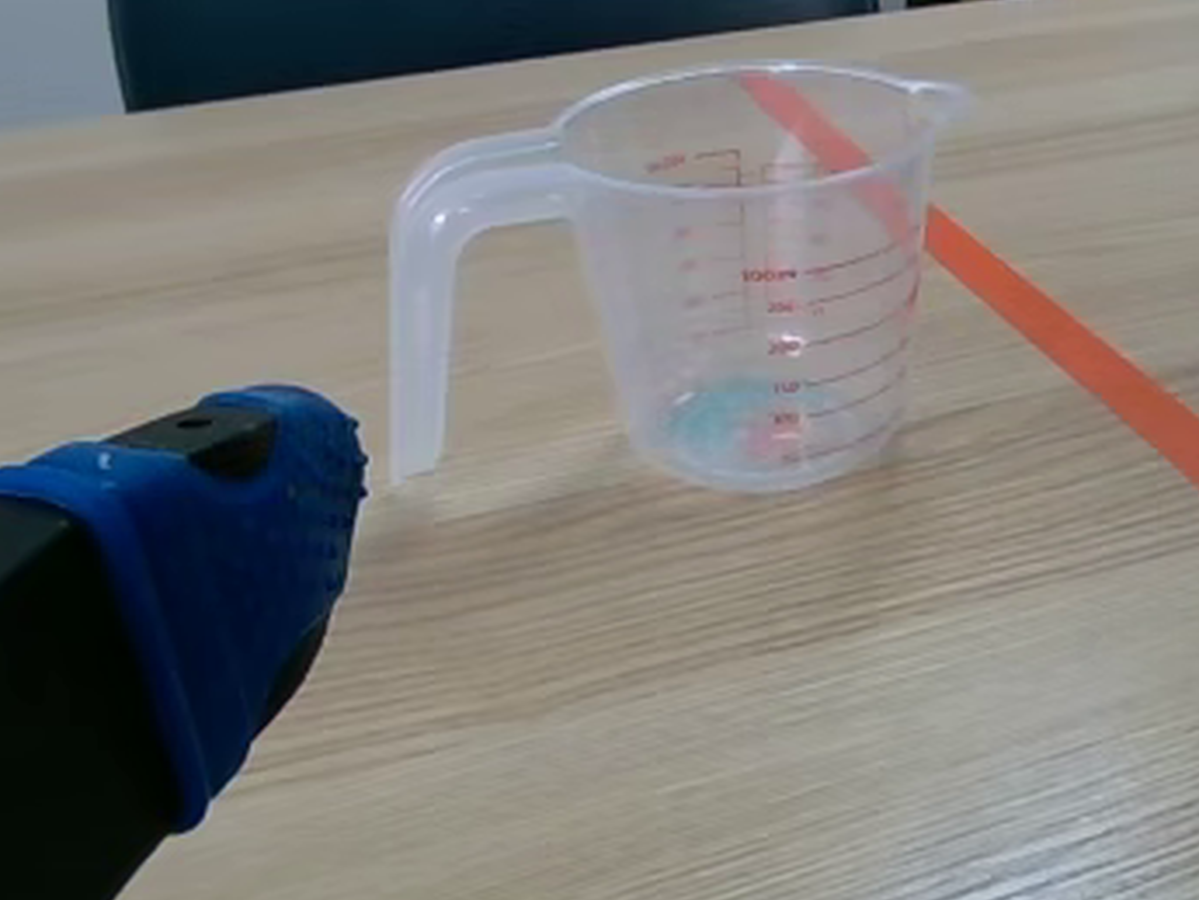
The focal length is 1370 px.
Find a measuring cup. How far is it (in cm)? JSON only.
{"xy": [748, 203], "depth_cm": 28.7}
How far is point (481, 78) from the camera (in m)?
0.646
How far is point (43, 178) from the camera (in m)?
0.552
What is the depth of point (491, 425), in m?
0.373
